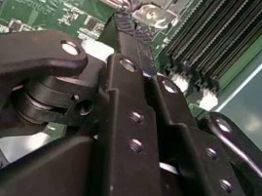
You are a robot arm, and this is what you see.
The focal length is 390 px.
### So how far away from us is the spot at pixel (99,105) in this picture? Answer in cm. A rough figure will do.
~10 cm

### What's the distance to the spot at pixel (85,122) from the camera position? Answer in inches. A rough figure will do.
~4 in

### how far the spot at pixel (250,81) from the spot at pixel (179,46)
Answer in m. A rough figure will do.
~0.05 m

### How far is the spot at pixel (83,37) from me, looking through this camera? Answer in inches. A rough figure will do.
~8 in

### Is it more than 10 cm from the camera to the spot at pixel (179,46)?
yes

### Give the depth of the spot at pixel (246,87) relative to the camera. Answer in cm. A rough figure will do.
~22 cm

